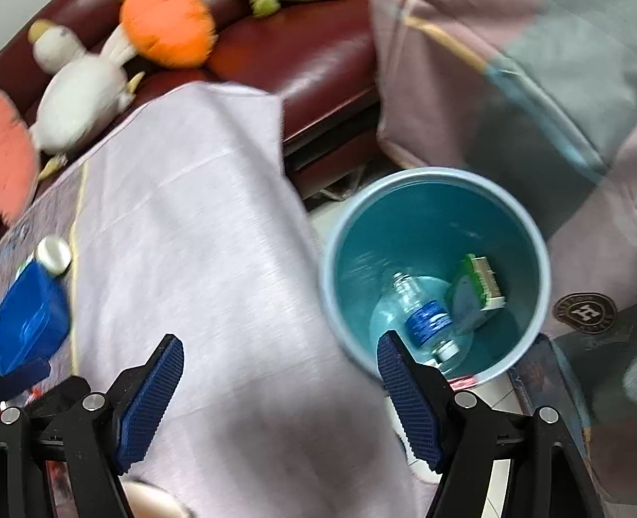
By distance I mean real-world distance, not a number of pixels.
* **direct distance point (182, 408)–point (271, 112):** 47.0 centimeters
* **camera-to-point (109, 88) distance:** 52.9 centimeters
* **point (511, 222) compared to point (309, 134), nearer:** point (511, 222)
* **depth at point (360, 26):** 52.1 centimeters
